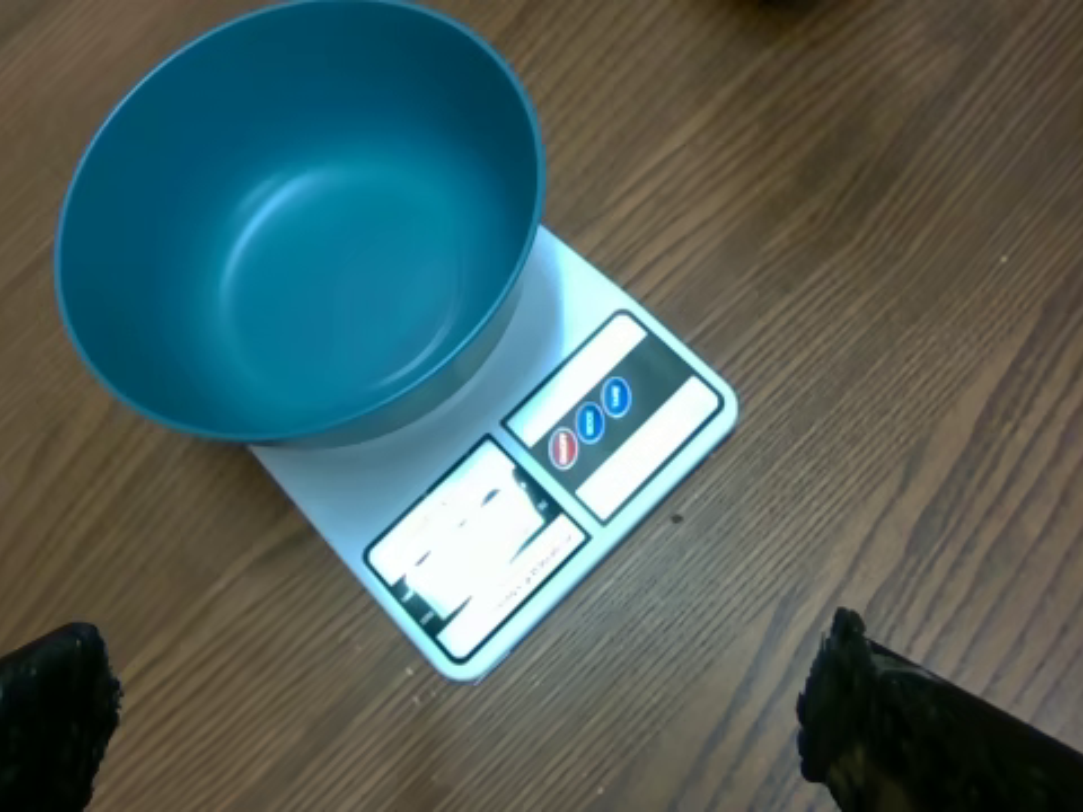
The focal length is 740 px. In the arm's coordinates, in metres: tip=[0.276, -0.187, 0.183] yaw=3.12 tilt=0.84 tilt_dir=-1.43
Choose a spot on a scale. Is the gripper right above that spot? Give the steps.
Scale: pixel (472, 508)
Where the gripper would land: (563, 684)
Error right in the image ≈ -0.030 m
Error up in the image ≈ 0.061 m
Image right, in the arm's axes = (cos(yaw), sin(yaw)) = (cos(3.12), sin(3.12)) = (-1.000, 0.022)
Image up, in the arm's axes = (-sin(yaw), cos(yaw)) = (-0.022, -1.000)
Move = error right * image right + error up * image up = -0.030 * (-1.000, 0.022) + 0.061 * (-0.022, -1.000) = (0.029, -0.062) m
New position = tip + move = (0.276, -0.187) + (0.029, -0.062) = (0.305, -0.249) m
Distance to move = sqrt(0.029^2 + (-0.062)^2) = 0.068 m
Lined up (within 0.02 m)? 0.068 >= 0.02, so no
